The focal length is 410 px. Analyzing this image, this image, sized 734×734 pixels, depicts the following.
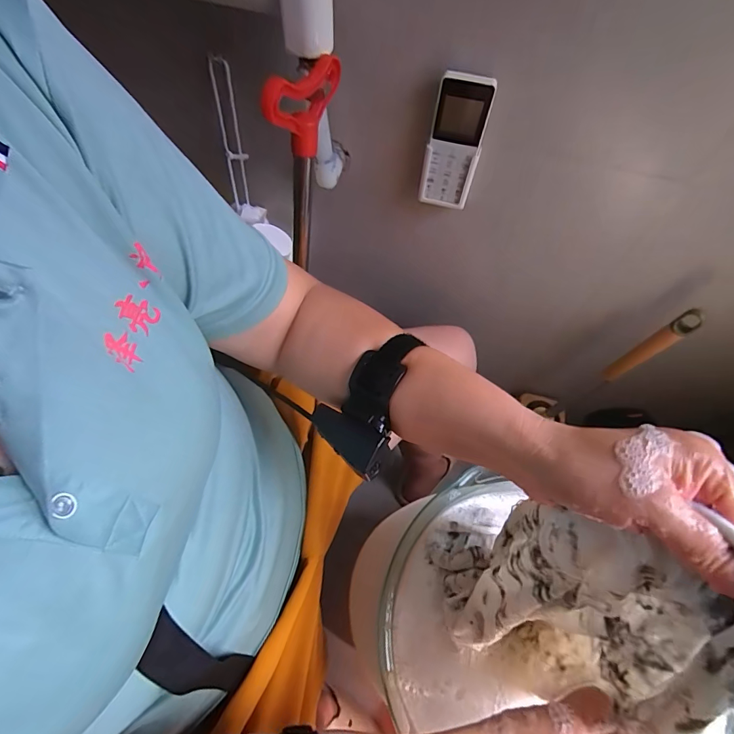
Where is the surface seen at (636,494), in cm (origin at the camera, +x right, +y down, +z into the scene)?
(13.7, 6.4, 20.7)

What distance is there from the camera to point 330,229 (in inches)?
26.64

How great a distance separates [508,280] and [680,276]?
224 mm

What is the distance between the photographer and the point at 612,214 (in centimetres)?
50.1

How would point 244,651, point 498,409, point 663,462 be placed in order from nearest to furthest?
point 663,462 < point 498,409 < point 244,651

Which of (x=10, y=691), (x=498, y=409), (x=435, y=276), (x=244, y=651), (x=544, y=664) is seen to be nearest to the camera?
(x=10, y=691)

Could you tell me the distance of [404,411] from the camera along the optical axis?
0.290m

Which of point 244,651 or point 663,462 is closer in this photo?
point 663,462

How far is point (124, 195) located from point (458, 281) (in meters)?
0.567

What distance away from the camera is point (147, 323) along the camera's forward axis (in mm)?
226

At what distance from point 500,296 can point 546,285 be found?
75 mm

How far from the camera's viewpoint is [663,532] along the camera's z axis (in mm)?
204

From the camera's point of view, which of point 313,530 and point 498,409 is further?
point 313,530

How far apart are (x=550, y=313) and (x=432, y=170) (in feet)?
1.125

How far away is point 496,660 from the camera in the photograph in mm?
444

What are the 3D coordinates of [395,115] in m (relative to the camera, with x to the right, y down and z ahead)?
(0.031, -0.281, 0.454)

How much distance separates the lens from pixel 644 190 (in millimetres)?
465

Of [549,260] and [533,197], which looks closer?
[533,197]

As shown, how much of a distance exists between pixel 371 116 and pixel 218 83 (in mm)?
178

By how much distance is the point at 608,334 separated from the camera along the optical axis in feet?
2.205

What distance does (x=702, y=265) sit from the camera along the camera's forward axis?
1.714 ft

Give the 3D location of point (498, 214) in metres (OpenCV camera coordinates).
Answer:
(0.179, -0.208, 0.555)

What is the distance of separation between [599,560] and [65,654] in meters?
0.289
